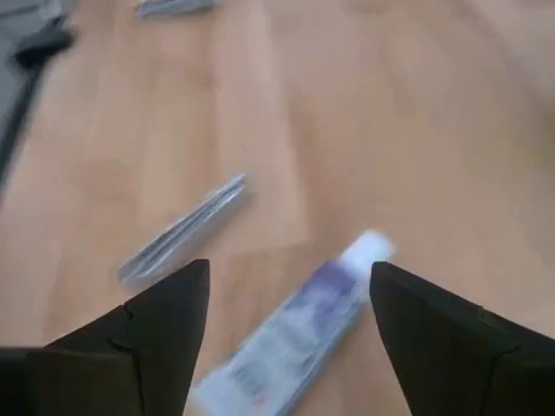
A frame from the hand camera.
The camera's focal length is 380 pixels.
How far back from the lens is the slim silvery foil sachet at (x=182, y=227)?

approx. 0.192 metres

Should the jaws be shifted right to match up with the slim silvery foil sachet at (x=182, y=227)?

no

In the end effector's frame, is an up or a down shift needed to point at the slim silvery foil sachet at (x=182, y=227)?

down

